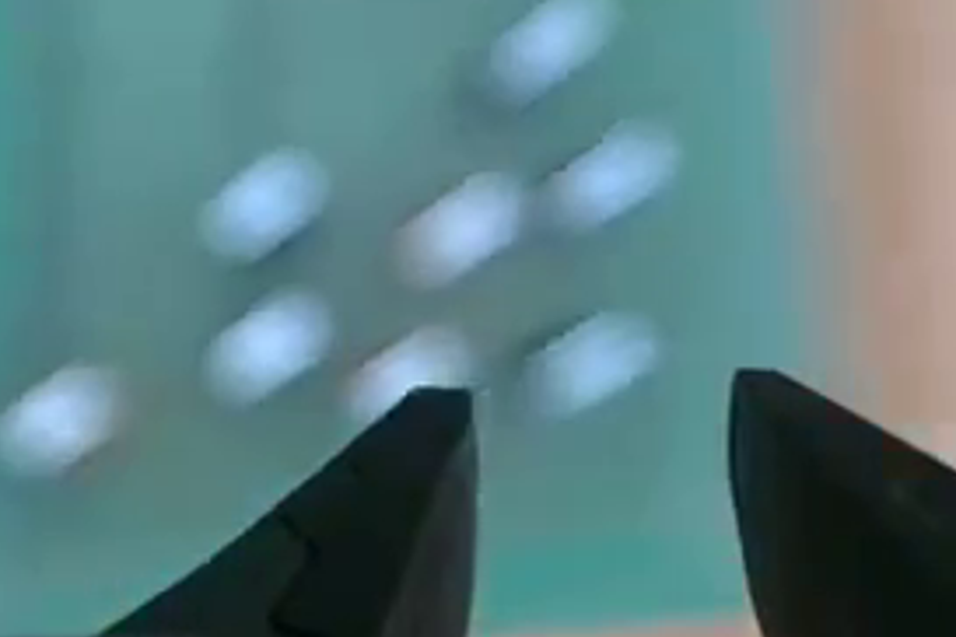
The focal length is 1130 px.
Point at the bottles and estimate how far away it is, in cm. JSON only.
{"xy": [460, 232], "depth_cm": 24.7}
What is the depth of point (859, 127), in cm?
30.5
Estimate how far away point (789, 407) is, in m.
0.095
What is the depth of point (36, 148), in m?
0.267
